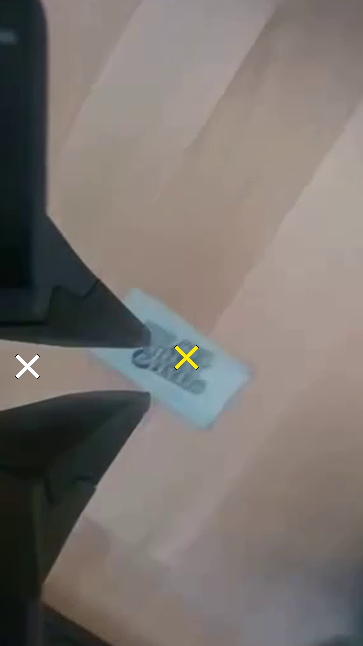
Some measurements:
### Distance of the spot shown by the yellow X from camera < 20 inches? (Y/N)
Y

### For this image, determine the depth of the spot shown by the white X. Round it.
Roughly 8 inches from the viewpoint.

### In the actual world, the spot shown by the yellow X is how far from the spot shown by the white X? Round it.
Around 3 inches, point to point.

